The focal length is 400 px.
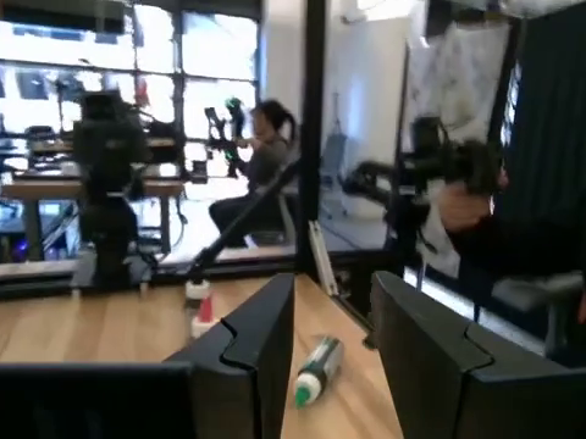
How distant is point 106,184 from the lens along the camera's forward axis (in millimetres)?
615

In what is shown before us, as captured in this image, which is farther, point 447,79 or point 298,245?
point 447,79

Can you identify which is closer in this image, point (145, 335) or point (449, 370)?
point (449, 370)

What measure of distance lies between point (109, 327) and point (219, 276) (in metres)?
0.226

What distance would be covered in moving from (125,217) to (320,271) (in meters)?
0.353

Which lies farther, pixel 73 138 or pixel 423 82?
pixel 423 82

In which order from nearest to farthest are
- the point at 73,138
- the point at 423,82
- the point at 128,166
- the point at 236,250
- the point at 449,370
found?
the point at 449,370 → the point at 73,138 → the point at 128,166 → the point at 236,250 → the point at 423,82

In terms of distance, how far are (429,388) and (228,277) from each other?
70.7 cm

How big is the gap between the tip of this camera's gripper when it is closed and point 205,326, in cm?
31.0

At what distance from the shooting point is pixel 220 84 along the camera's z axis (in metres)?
3.807

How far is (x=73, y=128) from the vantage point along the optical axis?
487mm

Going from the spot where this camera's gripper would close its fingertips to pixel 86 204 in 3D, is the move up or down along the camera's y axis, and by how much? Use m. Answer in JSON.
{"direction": "up", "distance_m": 0.045}

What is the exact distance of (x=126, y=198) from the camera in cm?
65.2

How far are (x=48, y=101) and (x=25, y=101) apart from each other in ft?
0.634

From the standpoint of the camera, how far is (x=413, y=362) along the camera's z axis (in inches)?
3.02

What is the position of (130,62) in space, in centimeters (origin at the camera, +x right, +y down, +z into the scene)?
(-151.9, -146.5, 371.2)

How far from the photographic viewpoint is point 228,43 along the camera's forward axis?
149.14 inches

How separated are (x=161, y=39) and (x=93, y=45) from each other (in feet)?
2.044

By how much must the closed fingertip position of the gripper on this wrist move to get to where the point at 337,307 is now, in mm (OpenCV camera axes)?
(62, 127, 548)

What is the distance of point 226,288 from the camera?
2.355ft

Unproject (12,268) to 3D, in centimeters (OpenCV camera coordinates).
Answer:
(-53.4, 9.4, 75.7)

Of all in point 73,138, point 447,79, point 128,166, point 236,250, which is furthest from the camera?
point 447,79

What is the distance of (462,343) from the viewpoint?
0.213 ft

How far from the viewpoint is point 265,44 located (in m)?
3.754

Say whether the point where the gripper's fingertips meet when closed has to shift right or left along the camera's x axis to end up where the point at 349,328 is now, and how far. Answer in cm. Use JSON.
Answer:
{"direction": "right", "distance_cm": 7.3}

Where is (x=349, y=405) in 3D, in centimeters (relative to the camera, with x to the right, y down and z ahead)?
(6.1, 20.0, 42.1)

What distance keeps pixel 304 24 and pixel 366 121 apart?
3.246m
